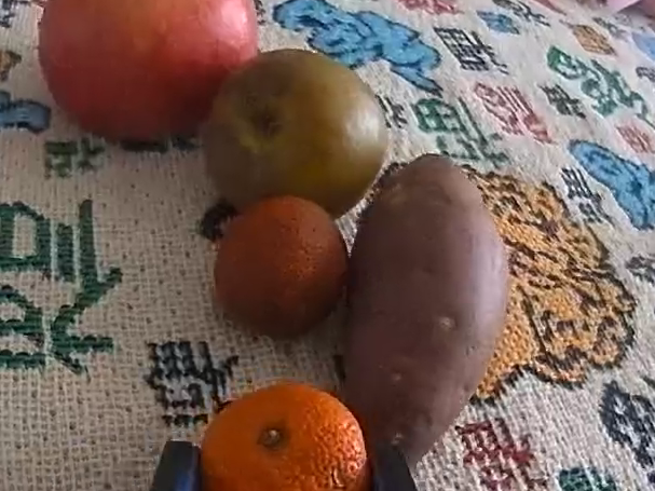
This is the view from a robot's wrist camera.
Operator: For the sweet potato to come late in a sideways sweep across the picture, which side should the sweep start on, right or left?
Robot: left
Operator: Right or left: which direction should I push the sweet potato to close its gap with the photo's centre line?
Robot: left
